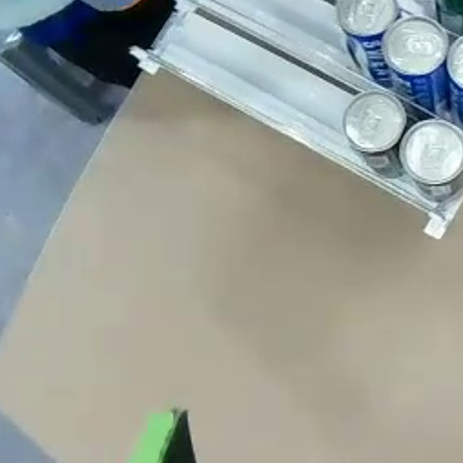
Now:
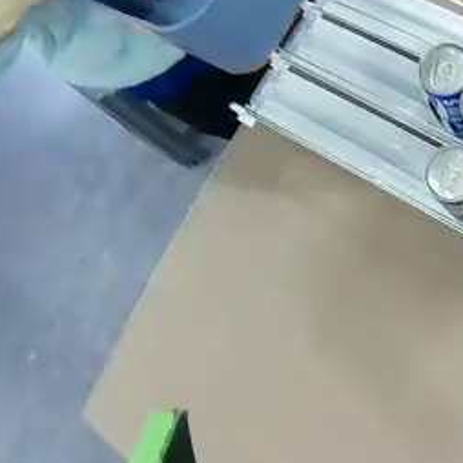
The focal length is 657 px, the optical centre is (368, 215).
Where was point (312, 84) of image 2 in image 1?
[220, 28]
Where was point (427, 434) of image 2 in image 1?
[345, 404]
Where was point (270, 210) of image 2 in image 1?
[174, 163]
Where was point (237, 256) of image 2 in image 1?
[139, 213]
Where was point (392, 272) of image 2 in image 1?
[305, 229]
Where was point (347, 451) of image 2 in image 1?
[260, 423]
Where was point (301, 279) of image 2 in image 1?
[208, 238]
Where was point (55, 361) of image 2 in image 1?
out of view
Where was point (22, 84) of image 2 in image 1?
out of view
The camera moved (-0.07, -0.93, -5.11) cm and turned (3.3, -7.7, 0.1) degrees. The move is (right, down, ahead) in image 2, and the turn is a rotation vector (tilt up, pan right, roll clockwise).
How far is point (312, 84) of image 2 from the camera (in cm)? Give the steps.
Same point in image 1: (220, 28)
Lens distortion: too large to triangulate
Depth by eye ~ 76.3 cm
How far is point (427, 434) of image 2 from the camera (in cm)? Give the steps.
Same point in image 1: (345, 404)
Lens distortion: too large to triangulate
Depth by eye ~ 65.7 cm
